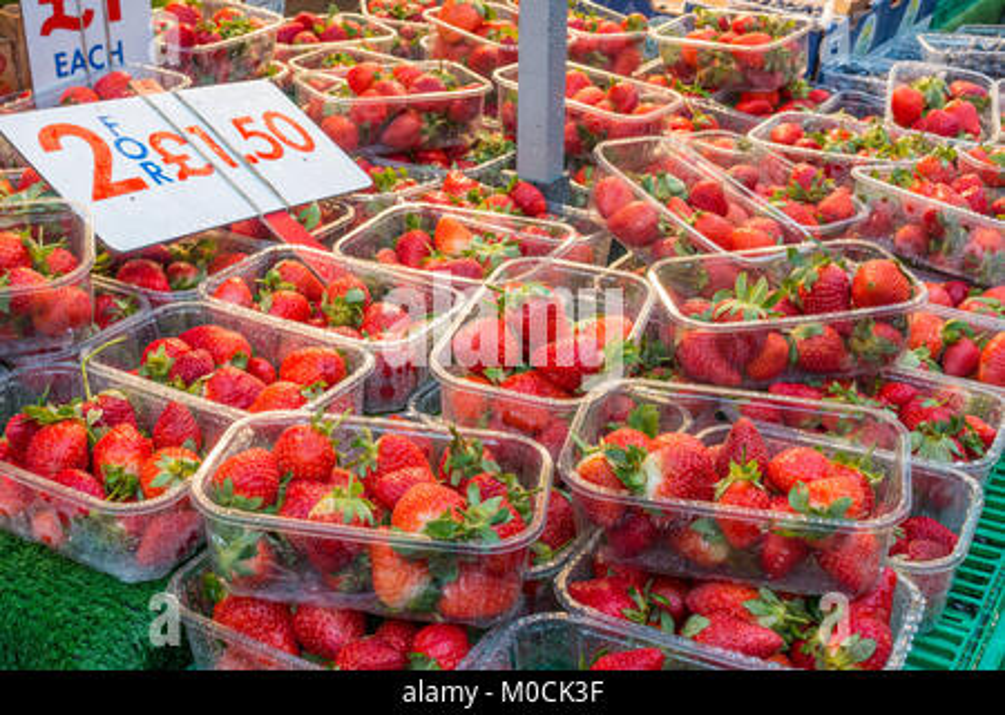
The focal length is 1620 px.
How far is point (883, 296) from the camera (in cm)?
100.5
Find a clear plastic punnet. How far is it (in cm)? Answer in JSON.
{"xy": [720, 655], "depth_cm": 77.9}
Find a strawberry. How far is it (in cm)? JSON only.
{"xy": [733, 635], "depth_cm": 78.9}
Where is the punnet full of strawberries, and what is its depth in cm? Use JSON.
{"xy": [380, 517], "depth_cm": 80.8}
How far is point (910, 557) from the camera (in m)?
0.883
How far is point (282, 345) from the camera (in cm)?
102.1
